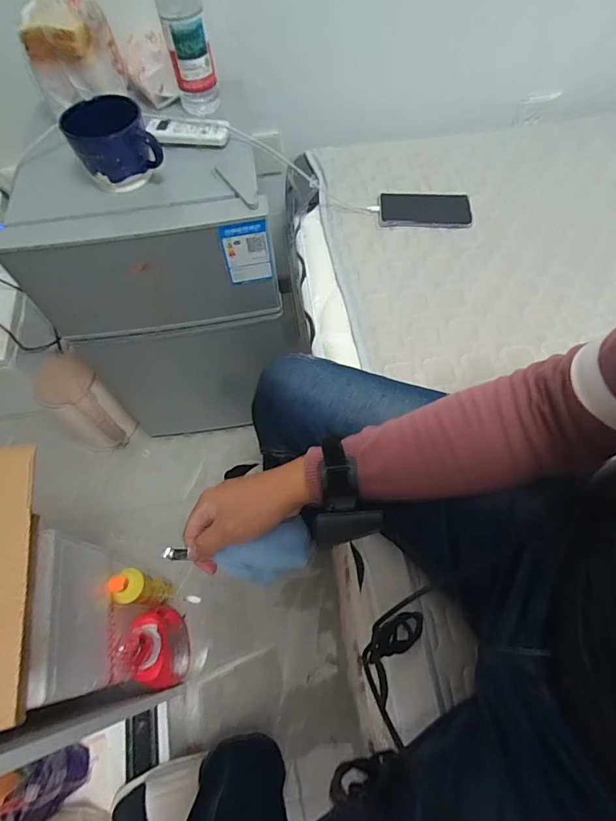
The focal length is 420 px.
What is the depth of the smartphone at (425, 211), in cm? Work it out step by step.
Edge pixels: (378, 211), (472, 213)
Real size across the line of sight ≈ 16.6 cm
Size in pixels = √((472 − 378)² + (213 − 211)²) = 94 px
Depth = focal length × real size / size in pixels = 420 × 16.6 / 94 = 74.2 cm
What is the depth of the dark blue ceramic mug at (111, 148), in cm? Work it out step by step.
Edge pixels: (83, 100), (137, 188)
Real size across the line of sight ≈ 13.9 cm
Size in pixels = √((137 − 83)² + (188 − 100)²) = 103 px
Depth = focal length × real size / size in pixels = 420 × 13.9 / 103 = 56.7 cm
